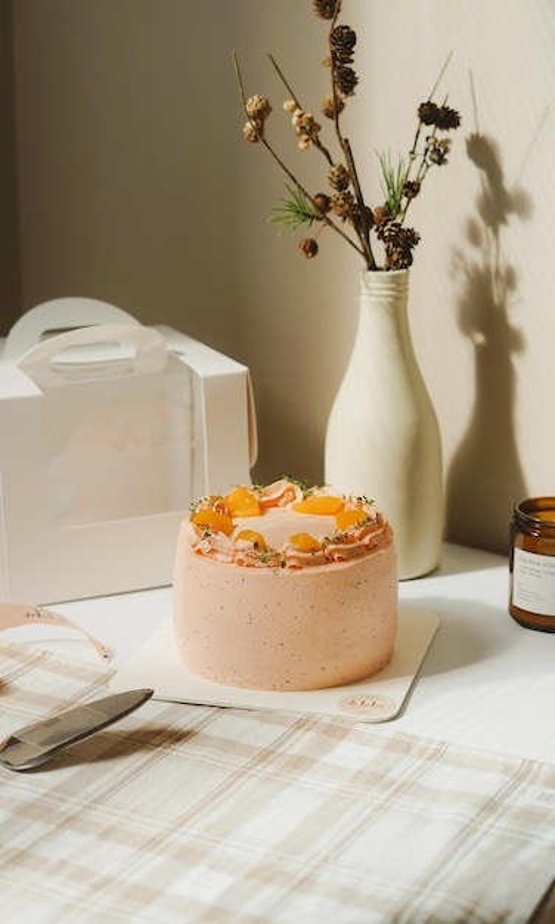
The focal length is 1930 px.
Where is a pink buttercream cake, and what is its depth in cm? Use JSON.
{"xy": [284, 588], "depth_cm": 140.2}
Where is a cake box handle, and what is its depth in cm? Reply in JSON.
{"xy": [95, 354], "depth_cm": 168.0}
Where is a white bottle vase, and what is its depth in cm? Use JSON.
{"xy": [390, 427], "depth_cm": 161.7}
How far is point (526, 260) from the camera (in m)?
1.625
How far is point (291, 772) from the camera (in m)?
1.327
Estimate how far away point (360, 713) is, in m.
1.396
